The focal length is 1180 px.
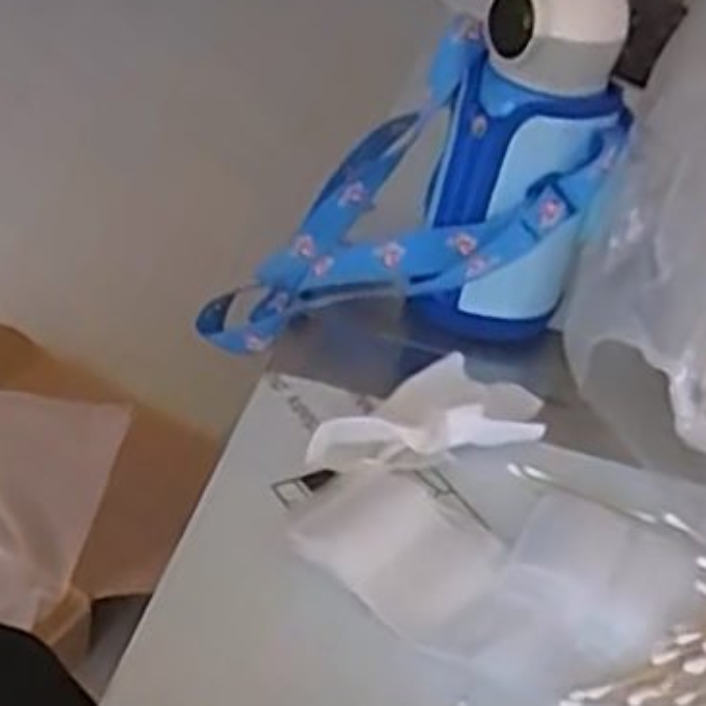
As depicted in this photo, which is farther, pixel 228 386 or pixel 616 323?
pixel 228 386

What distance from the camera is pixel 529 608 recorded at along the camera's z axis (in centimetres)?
55.0

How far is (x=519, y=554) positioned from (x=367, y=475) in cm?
8.6

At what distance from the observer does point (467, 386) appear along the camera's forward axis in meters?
0.669

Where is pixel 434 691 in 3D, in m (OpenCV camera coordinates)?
(0.036, 0.148, 0.506)

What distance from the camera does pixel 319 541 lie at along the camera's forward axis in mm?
551

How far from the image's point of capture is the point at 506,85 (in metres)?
0.682

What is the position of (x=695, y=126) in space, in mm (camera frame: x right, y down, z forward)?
(196, -128, 723)

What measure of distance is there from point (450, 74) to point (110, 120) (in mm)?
1095

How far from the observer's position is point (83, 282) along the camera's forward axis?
1.569m

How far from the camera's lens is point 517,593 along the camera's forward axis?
556 mm

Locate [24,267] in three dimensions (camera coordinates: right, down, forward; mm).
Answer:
(-451, -116, 1613)

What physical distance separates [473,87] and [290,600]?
0.324m

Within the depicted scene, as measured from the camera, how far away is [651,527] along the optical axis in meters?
0.617

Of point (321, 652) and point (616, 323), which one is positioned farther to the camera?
point (616, 323)

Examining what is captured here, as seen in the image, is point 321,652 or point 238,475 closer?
point 321,652

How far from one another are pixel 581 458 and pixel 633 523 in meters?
0.057

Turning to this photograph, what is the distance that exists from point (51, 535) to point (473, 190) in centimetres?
50.9

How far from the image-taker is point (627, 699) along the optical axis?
0.522 meters

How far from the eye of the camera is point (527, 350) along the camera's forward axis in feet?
2.464

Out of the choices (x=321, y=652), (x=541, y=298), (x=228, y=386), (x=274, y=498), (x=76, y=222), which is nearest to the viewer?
(x=321, y=652)

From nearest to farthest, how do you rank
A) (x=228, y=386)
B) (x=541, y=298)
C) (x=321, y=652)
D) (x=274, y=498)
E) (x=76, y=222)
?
(x=321, y=652), (x=274, y=498), (x=541, y=298), (x=228, y=386), (x=76, y=222)

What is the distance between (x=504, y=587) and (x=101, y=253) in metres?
1.156
